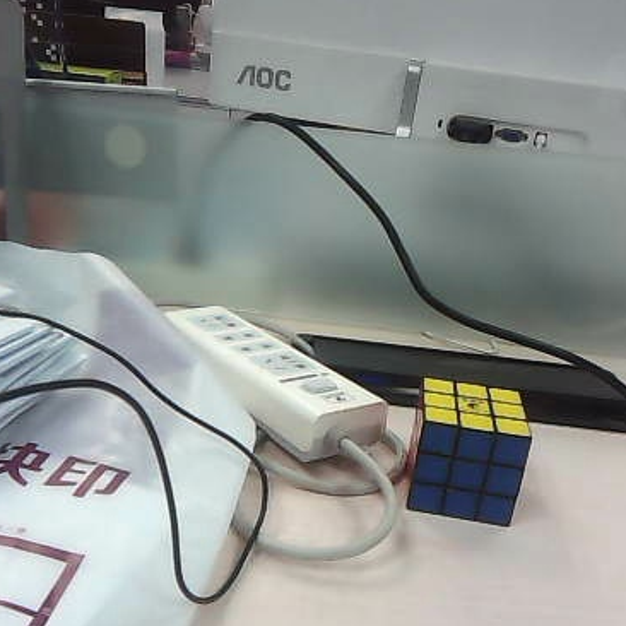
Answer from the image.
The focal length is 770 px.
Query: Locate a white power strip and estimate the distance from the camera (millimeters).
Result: <283, 377>, 483 mm
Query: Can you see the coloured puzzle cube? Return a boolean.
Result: True
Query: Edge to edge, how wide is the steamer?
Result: I can't spot any steamer.
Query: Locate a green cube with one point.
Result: I'd need a view that shows the green cube, and this one doesn't.
